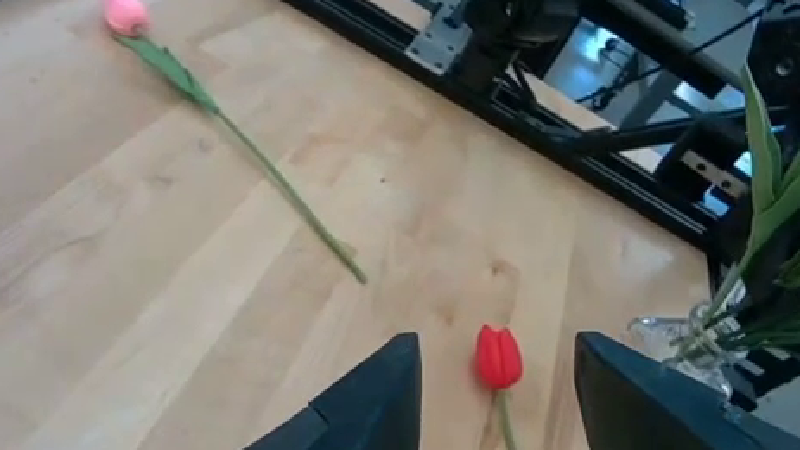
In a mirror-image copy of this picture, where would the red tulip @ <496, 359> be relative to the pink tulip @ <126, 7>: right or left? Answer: left
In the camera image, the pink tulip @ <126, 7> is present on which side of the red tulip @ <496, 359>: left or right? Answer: left
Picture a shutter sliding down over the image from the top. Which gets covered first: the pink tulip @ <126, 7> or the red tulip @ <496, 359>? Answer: the pink tulip
